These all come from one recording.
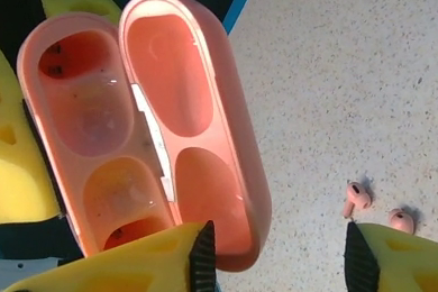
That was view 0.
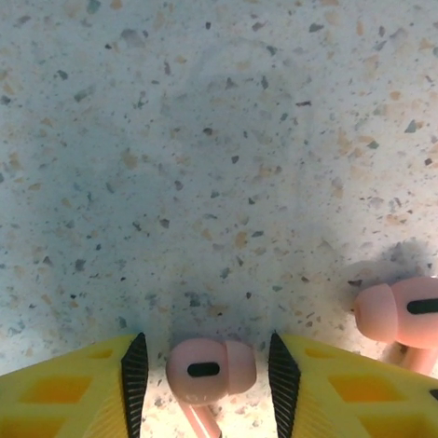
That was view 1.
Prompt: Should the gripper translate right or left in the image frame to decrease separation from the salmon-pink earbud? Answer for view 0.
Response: right

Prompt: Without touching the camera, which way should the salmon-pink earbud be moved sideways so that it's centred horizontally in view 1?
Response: left

